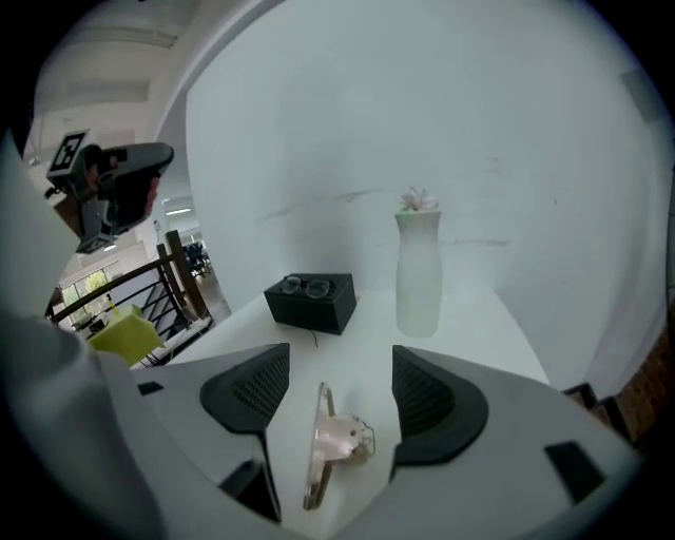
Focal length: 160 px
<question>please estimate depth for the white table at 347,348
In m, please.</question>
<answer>0.283m</answer>
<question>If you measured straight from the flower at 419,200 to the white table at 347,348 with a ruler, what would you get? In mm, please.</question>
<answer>281mm</answer>
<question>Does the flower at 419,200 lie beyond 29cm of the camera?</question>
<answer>Nope</answer>
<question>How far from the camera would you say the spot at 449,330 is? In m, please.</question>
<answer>0.263m</answer>
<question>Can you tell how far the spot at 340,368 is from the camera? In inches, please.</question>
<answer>9.6in</answer>
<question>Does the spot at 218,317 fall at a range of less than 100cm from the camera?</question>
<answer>Nope</answer>
